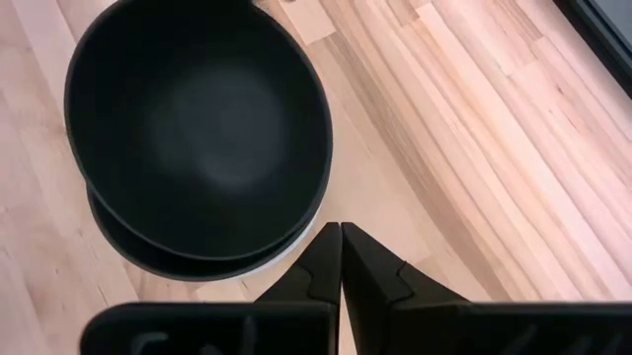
Query: Which way should the end effector shift to line up with the top black bowl at [198, 129], left or right? Answer in a sentence.
Result: To bring the tool in line with the top black bowl at [198, 129], nudge it left.
Query: Is moving up or moving down in the wrist cam view what aims the gripper at the top black bowl at [198, 129]? Answer in a sentence.
Result: Pointing the TCP at the top black bowl at [198, 129] means moving it in the image up.
Query: the depth at the top black bowl at [198, 129]? Measure in centimetres. A rough figure will do. Answer in a sentence.
Result: The z-distance from the camera to the top black bowl at [198, 129] is 22 cm.
